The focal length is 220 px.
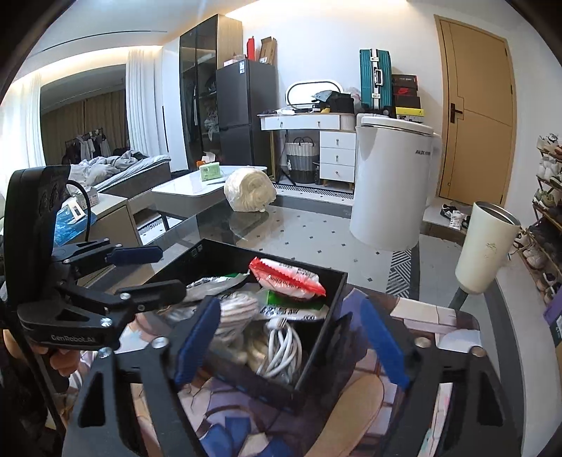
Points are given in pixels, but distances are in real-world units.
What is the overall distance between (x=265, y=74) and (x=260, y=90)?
241 mm

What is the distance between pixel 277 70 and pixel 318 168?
54.83 inches

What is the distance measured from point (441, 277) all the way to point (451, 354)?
28.3 cm

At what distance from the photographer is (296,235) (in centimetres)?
41.0

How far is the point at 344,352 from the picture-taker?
19.6 cm

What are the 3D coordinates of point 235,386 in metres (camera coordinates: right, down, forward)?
(-0.049, 0.123, 0.152)

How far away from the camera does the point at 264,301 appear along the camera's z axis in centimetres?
18.1

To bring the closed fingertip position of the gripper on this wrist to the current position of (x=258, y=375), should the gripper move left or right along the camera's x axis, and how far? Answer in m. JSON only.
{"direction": "left", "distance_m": 0.021}

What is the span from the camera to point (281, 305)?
18.1cm

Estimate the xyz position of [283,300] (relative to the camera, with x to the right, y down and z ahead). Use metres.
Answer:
(-0.007, 0.049, 0.183)

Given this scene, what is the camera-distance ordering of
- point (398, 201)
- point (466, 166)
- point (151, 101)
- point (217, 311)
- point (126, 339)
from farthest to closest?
point (151, 101) → point (466, 166) → point (398, 201) → point (126, 339) → point (217, 311)

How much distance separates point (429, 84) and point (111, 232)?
2638mm

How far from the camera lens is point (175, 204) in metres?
1.062

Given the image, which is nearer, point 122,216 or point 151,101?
point 122,216

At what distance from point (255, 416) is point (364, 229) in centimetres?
33.5

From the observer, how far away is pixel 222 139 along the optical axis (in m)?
2.269

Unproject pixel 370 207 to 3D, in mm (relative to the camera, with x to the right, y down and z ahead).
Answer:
(135, -61, 348)

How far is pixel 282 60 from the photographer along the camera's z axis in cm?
186.8

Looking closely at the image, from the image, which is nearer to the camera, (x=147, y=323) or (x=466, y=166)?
(x=147, y=323)

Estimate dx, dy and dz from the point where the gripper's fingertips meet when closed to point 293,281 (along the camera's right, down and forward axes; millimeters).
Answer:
(0, -7, 35)

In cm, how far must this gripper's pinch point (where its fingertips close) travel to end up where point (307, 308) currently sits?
5.7

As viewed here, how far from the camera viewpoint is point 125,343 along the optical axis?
0.185m

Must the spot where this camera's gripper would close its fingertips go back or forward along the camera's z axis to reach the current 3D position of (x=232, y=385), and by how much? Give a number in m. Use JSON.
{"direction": "forward", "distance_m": 0.027}

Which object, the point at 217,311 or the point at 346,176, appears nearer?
the point at 217,311

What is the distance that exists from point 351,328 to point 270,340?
119 millimetres

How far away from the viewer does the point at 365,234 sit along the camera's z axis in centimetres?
37.5

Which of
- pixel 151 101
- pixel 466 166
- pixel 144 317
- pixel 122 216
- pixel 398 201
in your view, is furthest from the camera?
pixel 151 101
